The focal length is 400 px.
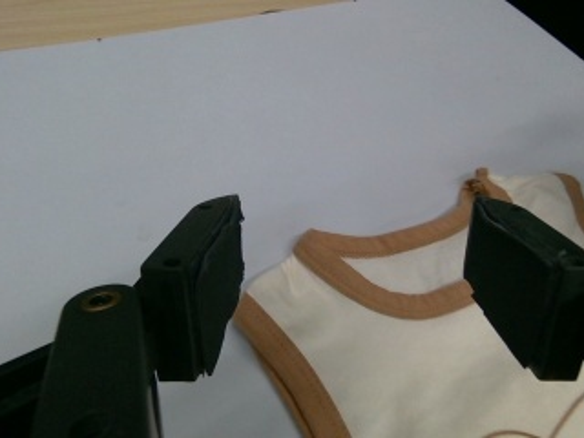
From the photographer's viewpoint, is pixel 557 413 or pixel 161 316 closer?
pixel 161 316

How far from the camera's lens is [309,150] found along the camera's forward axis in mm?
229

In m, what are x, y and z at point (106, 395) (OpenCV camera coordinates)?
(-0.024, 0.023, 0.054)

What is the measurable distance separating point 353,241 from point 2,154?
170 millimetres

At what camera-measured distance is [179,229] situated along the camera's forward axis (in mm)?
87

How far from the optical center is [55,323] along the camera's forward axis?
0.158 meters

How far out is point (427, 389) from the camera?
0.163m

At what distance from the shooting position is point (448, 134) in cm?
25.9

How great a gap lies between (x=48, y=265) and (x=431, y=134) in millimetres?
223

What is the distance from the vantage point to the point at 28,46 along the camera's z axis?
10.62 inches

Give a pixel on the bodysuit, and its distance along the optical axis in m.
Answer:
(417, 364), 0.169 m

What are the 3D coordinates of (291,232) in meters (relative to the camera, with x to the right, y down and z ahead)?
(0.000, 0.007, 0.197)

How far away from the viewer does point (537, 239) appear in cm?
7.6

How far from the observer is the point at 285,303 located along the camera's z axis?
0.576 feet

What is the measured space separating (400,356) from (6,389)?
0.143 metres

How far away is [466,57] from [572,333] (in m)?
0.309

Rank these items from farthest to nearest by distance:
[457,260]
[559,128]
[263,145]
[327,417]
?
[559,128], [263,145], [457,260], [327,417]

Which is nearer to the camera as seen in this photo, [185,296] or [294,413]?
[185,296]
